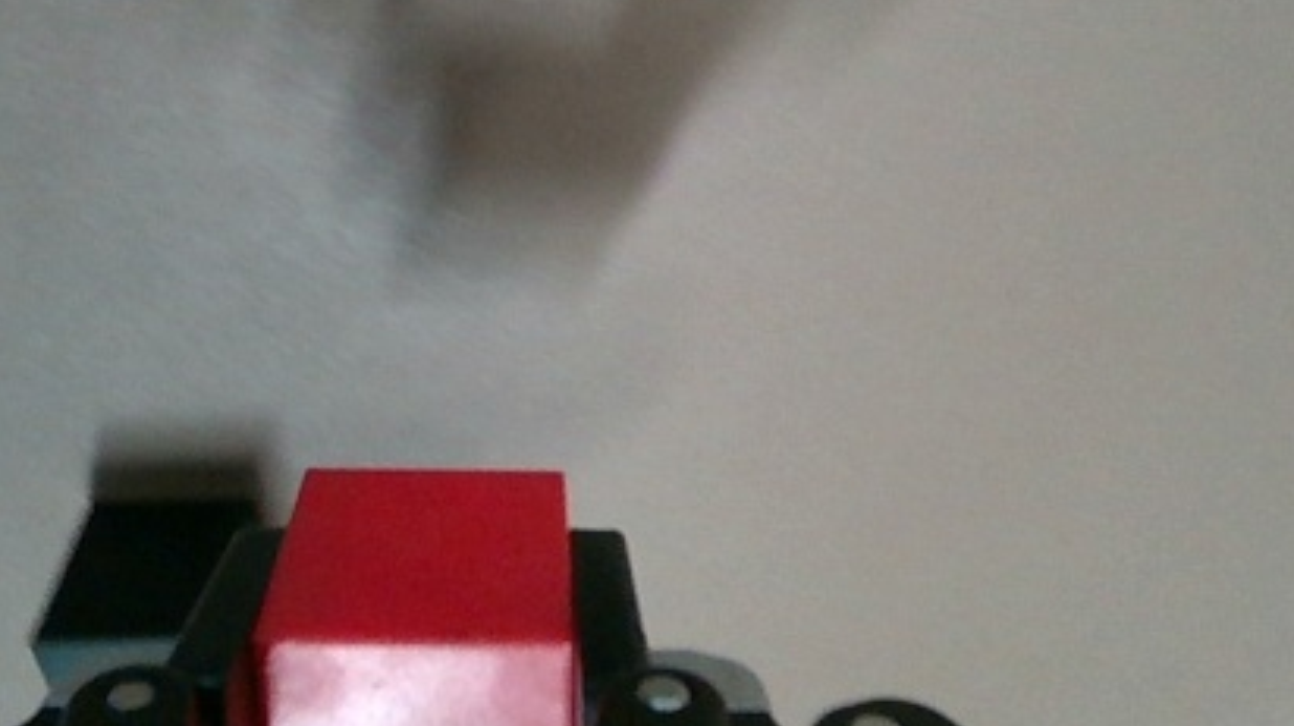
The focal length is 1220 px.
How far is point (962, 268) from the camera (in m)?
0.198
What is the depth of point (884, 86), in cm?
18.3
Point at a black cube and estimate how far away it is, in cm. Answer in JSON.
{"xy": [142, 583], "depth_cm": 21.1}
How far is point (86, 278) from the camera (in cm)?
21.3
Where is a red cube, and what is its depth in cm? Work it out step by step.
Pixel: (419, 677)
Edge pixels: (259, 677), (579, 677)
Size in pixels = 579 - 259 = 320 px
Physical size ≈ 3.3 cm
Distance = focal length × physical size / size in pixels = 1220 × 3.3 / 320 = 12.6 cm
